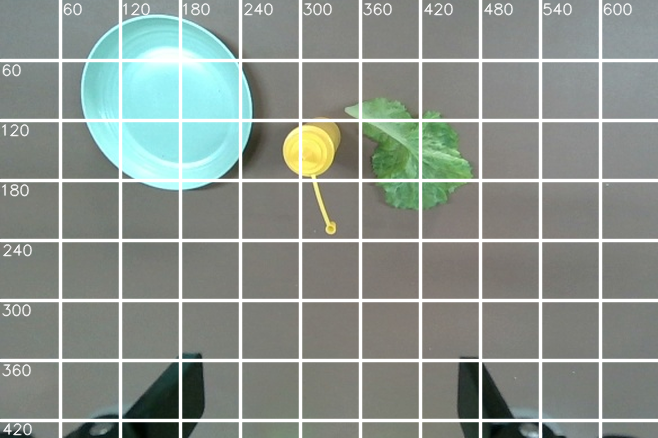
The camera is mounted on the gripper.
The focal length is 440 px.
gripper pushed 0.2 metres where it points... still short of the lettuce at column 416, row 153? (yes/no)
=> Yes
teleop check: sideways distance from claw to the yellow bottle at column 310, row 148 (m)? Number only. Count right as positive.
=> -0.034
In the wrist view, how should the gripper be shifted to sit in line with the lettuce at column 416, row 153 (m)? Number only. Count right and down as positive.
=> (+0.078, -0.082)
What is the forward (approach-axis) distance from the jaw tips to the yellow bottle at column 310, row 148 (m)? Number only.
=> 0.239
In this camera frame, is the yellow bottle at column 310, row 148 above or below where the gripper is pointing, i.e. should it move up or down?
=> up
